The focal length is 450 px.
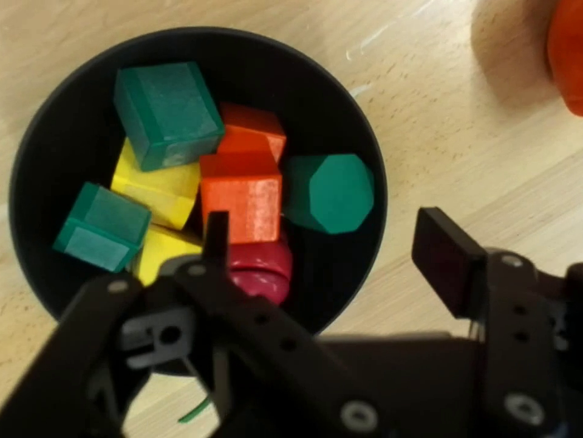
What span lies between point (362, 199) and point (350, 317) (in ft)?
0.439

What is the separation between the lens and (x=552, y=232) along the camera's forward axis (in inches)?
13.42

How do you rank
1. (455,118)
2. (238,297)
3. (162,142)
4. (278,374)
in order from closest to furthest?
(278,374) < (238,297) < (162,142) < (455,118)

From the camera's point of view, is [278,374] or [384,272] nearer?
[278,374]

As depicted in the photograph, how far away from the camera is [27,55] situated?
23.2 cm

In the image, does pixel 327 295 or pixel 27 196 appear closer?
pixel 27 196

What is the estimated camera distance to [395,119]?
0.934ft

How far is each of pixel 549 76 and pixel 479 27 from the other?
2.39 inches

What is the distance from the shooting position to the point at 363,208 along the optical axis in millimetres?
227

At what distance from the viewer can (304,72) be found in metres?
0.202

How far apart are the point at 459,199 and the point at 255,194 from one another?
6.67 inches

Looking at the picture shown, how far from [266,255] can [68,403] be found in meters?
0.160

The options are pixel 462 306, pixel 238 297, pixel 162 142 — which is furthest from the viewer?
pixel 162 142

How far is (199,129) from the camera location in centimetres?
19.8

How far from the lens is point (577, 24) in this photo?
0.251 meters

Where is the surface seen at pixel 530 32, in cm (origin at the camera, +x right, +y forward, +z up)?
(14.6, 28.3, 11.4)

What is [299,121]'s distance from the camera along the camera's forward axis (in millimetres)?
235

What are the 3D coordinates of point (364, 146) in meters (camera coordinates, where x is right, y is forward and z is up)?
(0.035, 0.218, 0.035)

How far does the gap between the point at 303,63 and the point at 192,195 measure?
8.3 cm

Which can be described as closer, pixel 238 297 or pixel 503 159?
pixel 238 297

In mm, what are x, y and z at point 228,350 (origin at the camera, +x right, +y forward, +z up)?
(-13, 91, -27)

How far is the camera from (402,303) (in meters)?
0.336

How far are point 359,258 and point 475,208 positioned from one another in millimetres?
129
